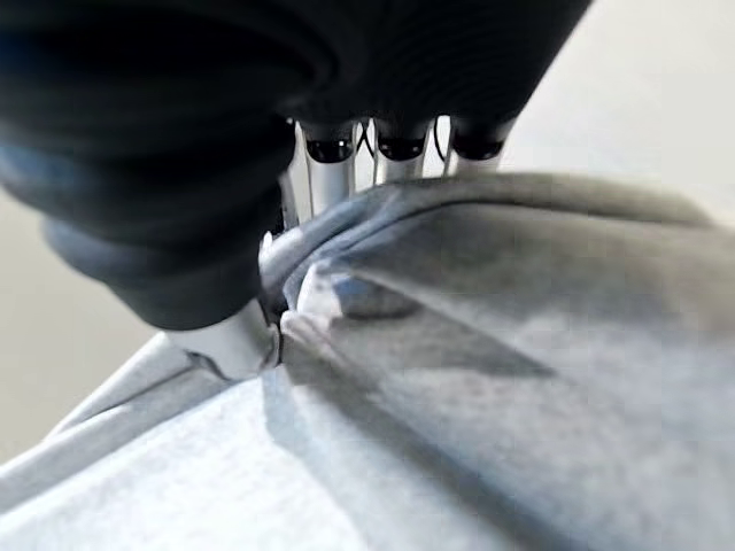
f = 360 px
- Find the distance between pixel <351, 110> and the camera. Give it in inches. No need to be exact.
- ~3 inches
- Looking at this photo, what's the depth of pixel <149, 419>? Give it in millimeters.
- ~132 millimeters
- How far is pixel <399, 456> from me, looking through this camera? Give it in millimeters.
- ~100 millimeters
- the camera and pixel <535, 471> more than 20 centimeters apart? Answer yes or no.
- no
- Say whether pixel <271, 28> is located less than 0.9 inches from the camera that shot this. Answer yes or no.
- no
